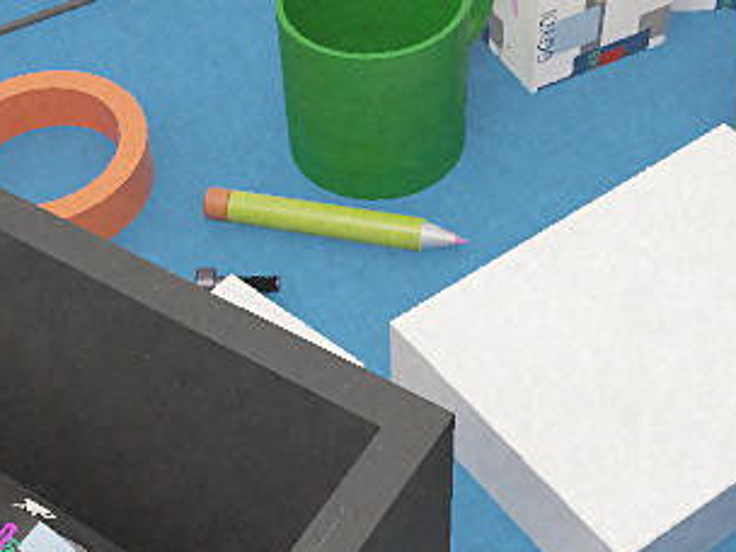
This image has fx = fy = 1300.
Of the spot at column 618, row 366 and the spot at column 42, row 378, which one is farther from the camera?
The spot at column 618, row 366
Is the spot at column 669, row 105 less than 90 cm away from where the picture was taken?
Yes
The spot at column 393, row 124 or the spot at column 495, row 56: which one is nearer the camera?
The spot at column 393, row 124
